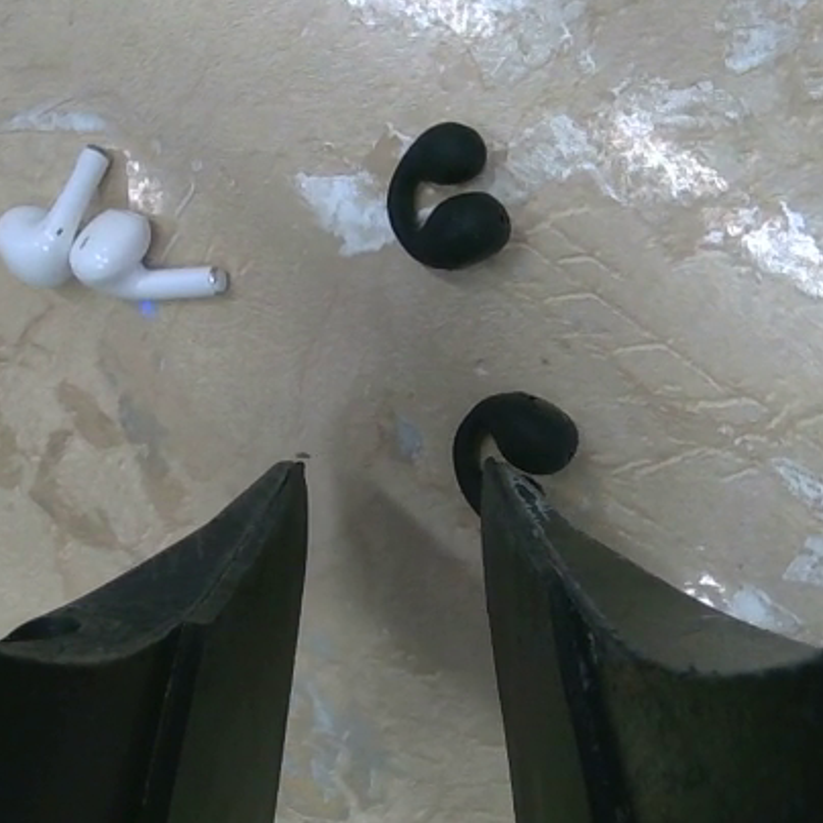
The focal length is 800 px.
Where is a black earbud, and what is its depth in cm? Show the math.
Location: (467, 229)
Edges: (422, 134), (464, 266)
Apparent span = √((464 − 422)² + (266 − 134)²) = 139 px
Real span ≈ 2.6 cm
Depth = focal length × real span / apparent span = 800 × 2.6 / 139 = 15.0 cm
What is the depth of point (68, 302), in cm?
17.8
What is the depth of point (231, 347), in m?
0.17
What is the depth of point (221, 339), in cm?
17.2
